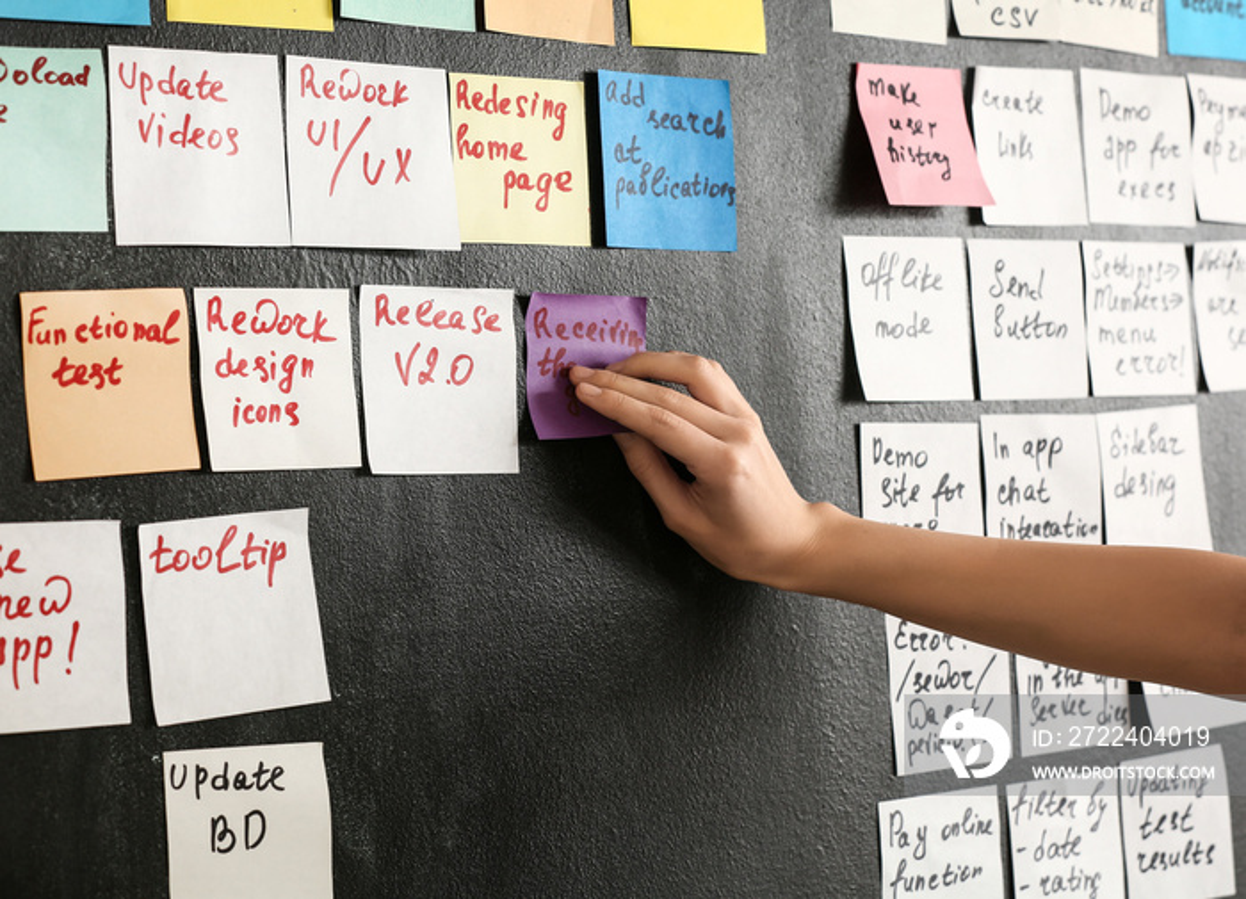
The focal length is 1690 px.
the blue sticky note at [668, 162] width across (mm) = 80
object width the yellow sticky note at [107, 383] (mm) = 75
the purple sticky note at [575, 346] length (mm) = 67
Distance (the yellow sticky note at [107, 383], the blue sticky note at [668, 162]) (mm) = 266
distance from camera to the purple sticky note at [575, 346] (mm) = 753
